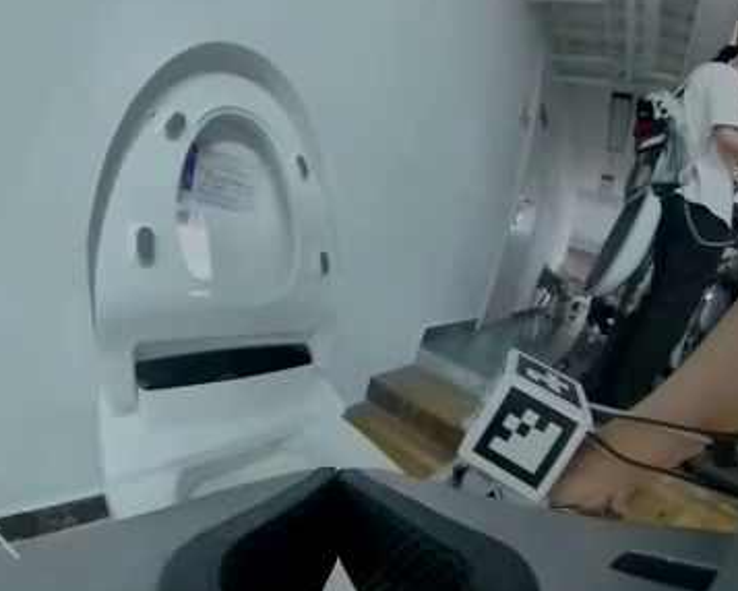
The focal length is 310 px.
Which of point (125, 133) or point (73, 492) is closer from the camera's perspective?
point (125, 133)

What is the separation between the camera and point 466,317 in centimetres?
191.2

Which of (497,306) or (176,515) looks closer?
(176,515)

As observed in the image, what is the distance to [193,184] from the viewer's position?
42.7 cm

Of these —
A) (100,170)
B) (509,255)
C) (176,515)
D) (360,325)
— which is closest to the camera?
(176,515)

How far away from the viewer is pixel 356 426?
107.1 cm

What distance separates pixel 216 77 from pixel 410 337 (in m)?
1.21

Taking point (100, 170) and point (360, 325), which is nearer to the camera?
point (100, 170)

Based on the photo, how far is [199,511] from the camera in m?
0.07

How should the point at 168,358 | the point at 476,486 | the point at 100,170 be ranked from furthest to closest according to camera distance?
the point at 168,358 > the point at 100,170 > the point at 476,486

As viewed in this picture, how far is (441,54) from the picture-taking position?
100.9cm

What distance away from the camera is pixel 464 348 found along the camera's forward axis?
1.72m

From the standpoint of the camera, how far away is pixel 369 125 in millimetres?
837

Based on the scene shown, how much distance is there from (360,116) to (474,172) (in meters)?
0.85

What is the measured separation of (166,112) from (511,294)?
282.4 centimetres

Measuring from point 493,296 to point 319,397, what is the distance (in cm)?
196.4

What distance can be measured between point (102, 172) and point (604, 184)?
185.21 inches

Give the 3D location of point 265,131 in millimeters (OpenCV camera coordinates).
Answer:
(-168, -282, 481)

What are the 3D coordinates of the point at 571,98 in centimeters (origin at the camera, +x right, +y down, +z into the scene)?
(204.6, -195.9, 262.4)

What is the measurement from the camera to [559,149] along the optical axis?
2846mm

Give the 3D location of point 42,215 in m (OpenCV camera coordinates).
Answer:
(-0.486, -0.132, 0.320)

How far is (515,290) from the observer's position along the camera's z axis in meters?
2.79

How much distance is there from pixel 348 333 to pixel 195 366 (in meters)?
0.68
